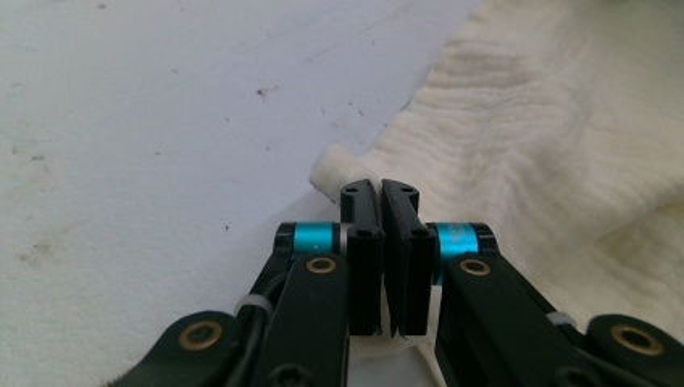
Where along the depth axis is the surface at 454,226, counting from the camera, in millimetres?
around 86 mm
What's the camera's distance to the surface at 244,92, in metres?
around 0.203 m
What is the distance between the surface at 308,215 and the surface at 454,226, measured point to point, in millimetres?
around 83 mm
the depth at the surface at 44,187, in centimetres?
around 16.2 cm
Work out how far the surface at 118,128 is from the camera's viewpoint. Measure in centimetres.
around 18.4 cm
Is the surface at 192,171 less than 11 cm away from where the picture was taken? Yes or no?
no
